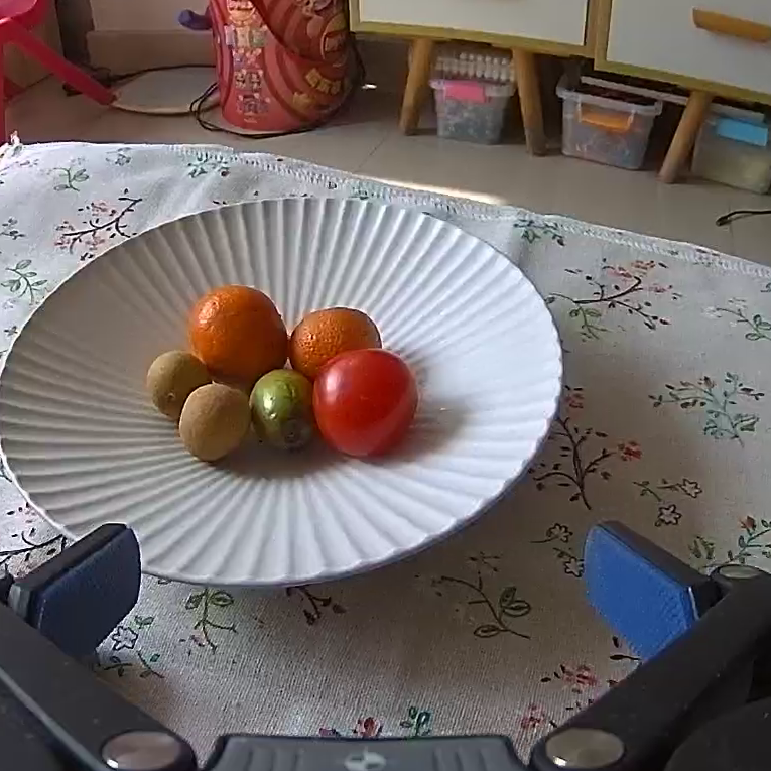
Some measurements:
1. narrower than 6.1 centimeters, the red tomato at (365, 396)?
yes
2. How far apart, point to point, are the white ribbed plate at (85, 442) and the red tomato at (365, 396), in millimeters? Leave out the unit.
101
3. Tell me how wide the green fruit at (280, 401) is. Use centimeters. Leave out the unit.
2.2
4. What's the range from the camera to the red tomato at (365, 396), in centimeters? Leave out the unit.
25.0
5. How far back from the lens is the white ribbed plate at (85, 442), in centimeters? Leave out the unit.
25.4
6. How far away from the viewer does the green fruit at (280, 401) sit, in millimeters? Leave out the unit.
263
